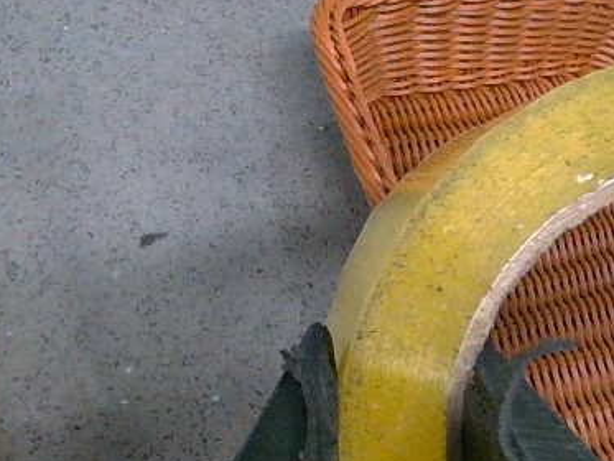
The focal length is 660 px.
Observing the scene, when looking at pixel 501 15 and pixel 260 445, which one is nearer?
pixel 260 445

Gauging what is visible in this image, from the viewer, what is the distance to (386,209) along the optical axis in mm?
101

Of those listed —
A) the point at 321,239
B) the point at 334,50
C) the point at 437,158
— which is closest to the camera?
the point at 437,158

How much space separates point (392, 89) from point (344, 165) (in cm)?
5.0

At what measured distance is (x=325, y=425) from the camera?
7.7 cm

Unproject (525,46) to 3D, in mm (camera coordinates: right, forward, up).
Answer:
(124, 366, 104)

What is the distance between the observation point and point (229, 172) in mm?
327

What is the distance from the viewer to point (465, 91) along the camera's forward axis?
1.204ft

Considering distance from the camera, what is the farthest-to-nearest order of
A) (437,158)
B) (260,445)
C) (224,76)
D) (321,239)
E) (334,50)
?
(224,76) > (321,239) > (334,50) > (437,158) > (260,445)

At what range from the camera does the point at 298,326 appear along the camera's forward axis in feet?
0.976

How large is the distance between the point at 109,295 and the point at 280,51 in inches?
6.65

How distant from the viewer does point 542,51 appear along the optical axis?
37.4 cm

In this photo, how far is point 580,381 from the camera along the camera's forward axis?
0.297 metres

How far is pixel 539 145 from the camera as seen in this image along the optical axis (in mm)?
87

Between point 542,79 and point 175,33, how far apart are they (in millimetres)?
212

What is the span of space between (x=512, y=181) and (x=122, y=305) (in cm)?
22.8

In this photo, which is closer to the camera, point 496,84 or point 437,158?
point 437,158

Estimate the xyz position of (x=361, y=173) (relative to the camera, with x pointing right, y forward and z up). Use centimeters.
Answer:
(2.2, 26.5, 2.3)

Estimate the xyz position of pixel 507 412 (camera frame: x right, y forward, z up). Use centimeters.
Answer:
(2.4, 7.8, -2.2)

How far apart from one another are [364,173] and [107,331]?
4.95 inches

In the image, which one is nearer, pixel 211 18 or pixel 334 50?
pixel 334 50

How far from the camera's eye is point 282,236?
31.7cm

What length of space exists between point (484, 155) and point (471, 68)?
0.295m
